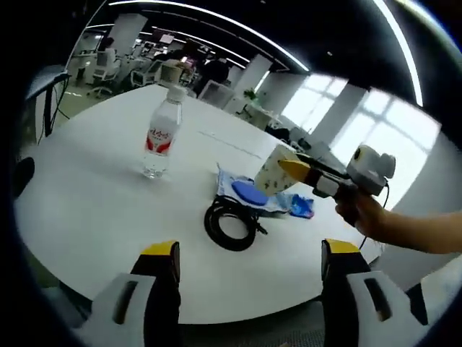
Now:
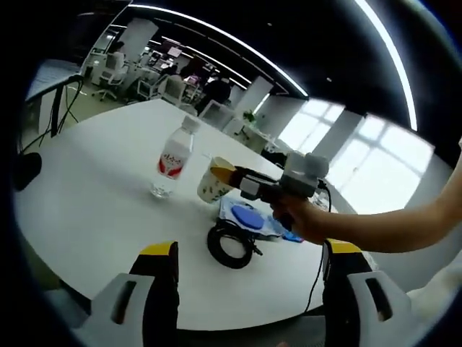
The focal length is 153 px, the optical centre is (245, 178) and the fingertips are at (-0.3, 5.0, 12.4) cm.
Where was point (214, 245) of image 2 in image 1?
[213, 226]
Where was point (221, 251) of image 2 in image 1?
[220, 232]
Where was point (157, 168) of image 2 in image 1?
[145, 146]
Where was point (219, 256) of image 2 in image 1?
[219, 238]
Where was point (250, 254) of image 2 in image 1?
[254, 233]
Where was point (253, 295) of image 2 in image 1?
[258, 280]
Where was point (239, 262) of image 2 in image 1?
[241, 243]
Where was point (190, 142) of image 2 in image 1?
[178, 112]
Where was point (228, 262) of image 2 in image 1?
[229, 244]
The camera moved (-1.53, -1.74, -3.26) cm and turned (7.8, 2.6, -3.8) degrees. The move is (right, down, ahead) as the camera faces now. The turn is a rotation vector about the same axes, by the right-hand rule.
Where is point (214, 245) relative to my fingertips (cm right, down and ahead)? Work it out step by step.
In image 1: (213, 226)
Lens distortion: small
Corrected for the turn = (213, 226) rotated by (-7.8, -2.6, 3.8) degrees = (200, 248)
Parallax in x = 200 - 214 = -14 px
Pixels from centre = 200 - 245 = -45 px
Depth = (focal length × move right - pixels from centre × move ahead) / parallax = (153 × (-1.53) - (-45) × (-3.26)) / (-14) = (-234.09 - 146.7) / (-14) = -380.79 / (-14) = 27.2 cm
Right of the camera ≈ -6.0 cm
Down from the camera ≈ 13.0 cm
From the fingertips = (right, down, depth) - fingertips = (-6.0, 13.0, 27.2) - (-0.3, 5.0, 12.4) = (-5.7, 8.0, 14.8) cm
Would closing now pinch that exact spot? no
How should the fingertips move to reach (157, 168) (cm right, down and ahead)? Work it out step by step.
In image 1: (145, 146)
Lens distortion: too large to triangulate
Depth ≈ 25.5 cm
Right of the camera ≈ -16.7 cm
Down from the camera ≈ -1.9 cm
From the fingertips = (right, down, depth) - fingertips = (-16.7, -1.9, 25.5) - (-0.3, 5.0, 12.4) = (-16.4, -6.9, 13.1) cm
Would closing now pinch that exact spot? no
